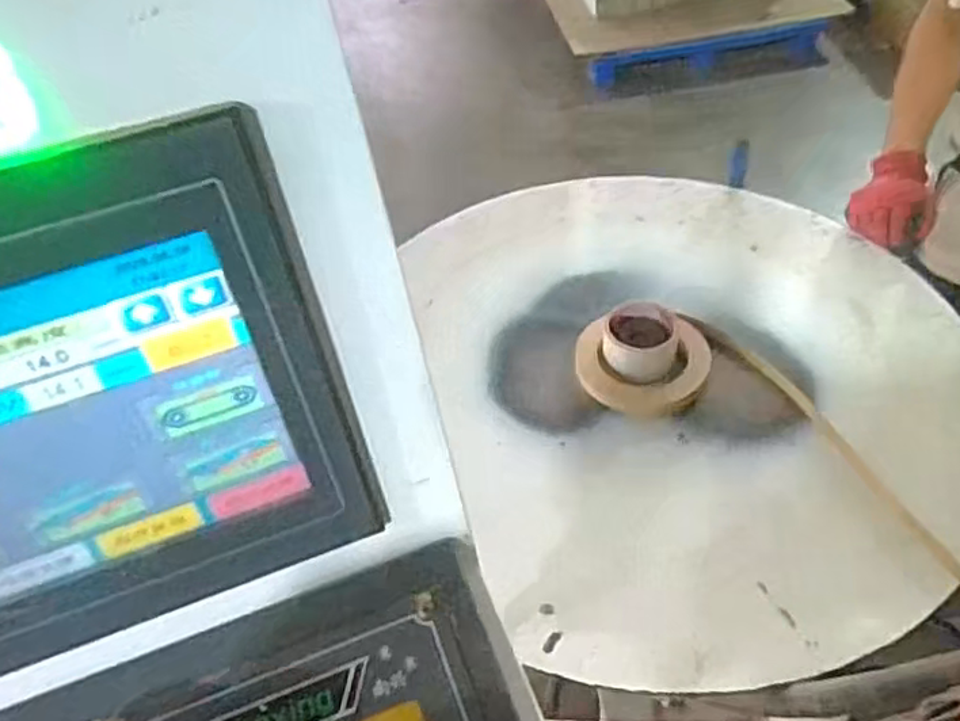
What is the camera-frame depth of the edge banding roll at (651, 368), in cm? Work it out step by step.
Opposite edges: (573, 359), (712, 359)
True size across the line of sight ≈ 16.6 cm
Size in pixels = 712 − 573 = 139 px
Focal length ≈ 780 px
Distance from the camera = focal length × true size ÷ size in pixels = 780 × 16.6 ÷ 139 = 93.2 cm
